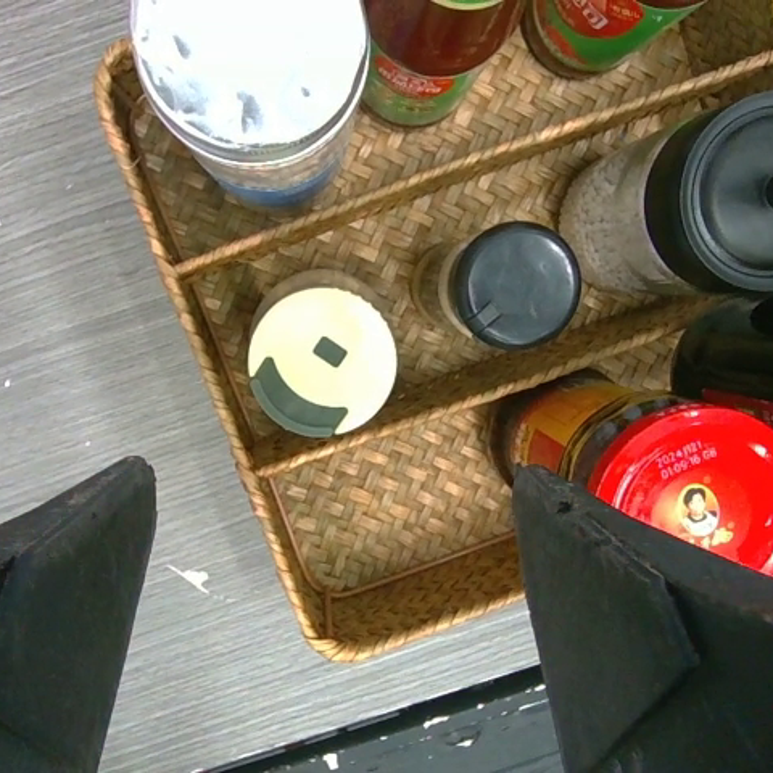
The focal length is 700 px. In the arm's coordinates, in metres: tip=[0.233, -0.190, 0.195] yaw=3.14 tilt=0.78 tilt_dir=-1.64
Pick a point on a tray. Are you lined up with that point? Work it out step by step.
Tray: pixel (379, 500)
Going straight down, the gripper lands at: (320, 426)
Offset right in the picture ≈ 0.032 m
Offset up in the picture ≈ -0.053 m
Picture right, in the arm's axes = (cos(yaw), sin(yaw)) = (cos(3.14), sin(3.14)) = (-1.000, 0.002)
Picture up, in the arm's axes = (-sin(yaw), cos(yaw)) = (-0.002, -1.000)
Move = offset right * picture right + offset up * picture up = 0.032 * (-1.000, 0.002) + (-0.053) * (-0.002, -1.000) = (-0.032, 0.053) m
New position = tip + move = (0.233, -0.190) + (-0.032, 0.053) = (0.201, -0.137) m
Length of the move = sqrt((-0.032)^2 + 0.053^2) = 0.062 m
Lined up (within 0.02 m)? 0.062 >= 0.02, so no
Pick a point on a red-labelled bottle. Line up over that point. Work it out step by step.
Red-labelled bottle: pixel (435, 36)
Going straight down, the gripper lands at: (320, 426)
Offset right in the picture ≈ 0.035 m
Offset up in the picture ≈ 0.117 m
Picture right, in the arm's axes = (cos(yaw), sin(yaw)) = (cos(3.14), sin(3.14)) = (-1.000, 0.002)
Picture up, in the arm's axes = (-sin(yaw), cos(yaw)) = (-0.002, -1.000)
Move = offset right * picture right + offset up * picture up = 0.035 * (-1.000, 0.002) + 0.117 * (-0.002, -1.000) = (-0.035, -0.117) m
New position = tip + move = (0.233, -0.190) + (-0.035, -0.117) = (0.198, -0.307) m
Length of the move = sqrt((-0.035)^2 + (-0.117)^2) = 0.122 m
Lined up to begin with (within 0.02 m)? 0.122 >= 0.02, so no
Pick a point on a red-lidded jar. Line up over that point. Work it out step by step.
Red-lidded jar: pixel (672, 458)
Going straight down, the gripper lands at: (320, 426)
Offset right in the picture ≈ 0.099 m
Offset up in the picture ≈ -0.006 m
Picture right, in the arm's axes = (cos(yaw), sin(yaw)) = (cos(3.14), sin(3.14)) = (-1.000, 0.002)
Picture up, in the arm's axes = (-sin(yaw), cos(yaw)) = (-0.002, -1.000)
Move = offset right * picture right + offset up * picture up = 0.099 * (-1.000, 0.002) + (-0.006) * (-0.002, -1.000) = (-0.099, 0.006) m
New position = tip + move = (0.233, -0.190) + (-0.099, 0.006) = (0.134, -0.184) m
Length of the move = sqrt((-0.099)^2 + 0.006^2) = 0.099 m
Lined up to begin with (within 0.02 m)? 0.099 >= 0.02, so no
